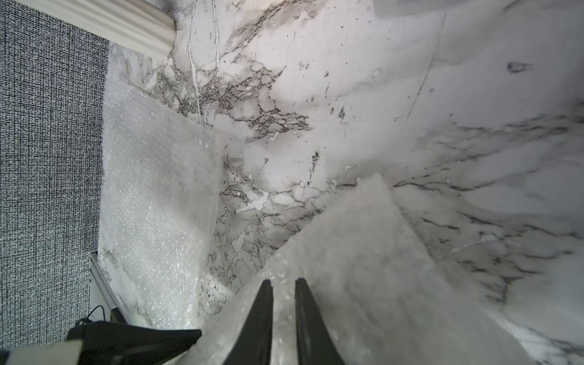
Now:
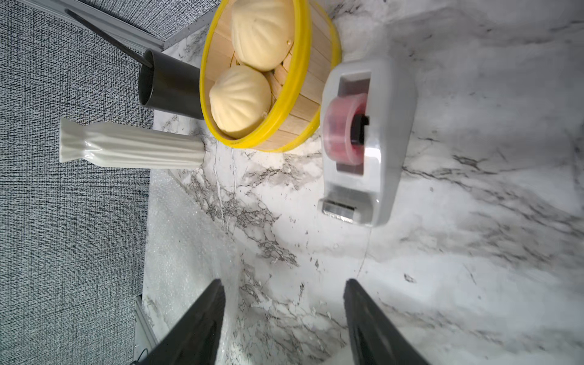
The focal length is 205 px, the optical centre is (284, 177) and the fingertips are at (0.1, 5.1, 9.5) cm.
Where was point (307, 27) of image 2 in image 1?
out of view
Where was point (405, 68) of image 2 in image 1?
out of view
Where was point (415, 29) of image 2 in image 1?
out of view
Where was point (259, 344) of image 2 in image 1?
[247, 258]
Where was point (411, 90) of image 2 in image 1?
out of view
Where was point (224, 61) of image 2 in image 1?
out of view
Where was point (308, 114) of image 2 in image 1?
out of view
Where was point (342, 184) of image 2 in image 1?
out of view
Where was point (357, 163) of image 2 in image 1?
out of view
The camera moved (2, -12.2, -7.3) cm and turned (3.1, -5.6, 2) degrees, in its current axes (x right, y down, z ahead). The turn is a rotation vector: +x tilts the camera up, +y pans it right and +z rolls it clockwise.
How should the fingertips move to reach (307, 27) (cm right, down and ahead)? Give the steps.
Match in image 1: out of view, so can't triangulate
Depth ≈ 16.0 cm
Right of the camera ≈ 1.8 cm
Down from the camera ≈ -10.9 cm
Offset = (right, down, depth) - fingertips = (1.8, -10.9, 16.0) - (0.1, 5.1, 9.5) = (1.7, -16.0, 6.5) cm
Between the fingers? no
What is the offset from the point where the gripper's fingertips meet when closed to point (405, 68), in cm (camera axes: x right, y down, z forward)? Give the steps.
Match in image 1: out of view, so can't triangulate
Depth ≈ 16.1 cm
Right of the camera ≈ 9.6 cm
Down from the camera ≈ -8.0 cm
Offset = (right, down, depth) - fingertips = (9.6, -8.0, 16.1) - (0.1, 5.1, 9.5) = (9.5, -13.1, 6.6) cm
Between the fingers? no
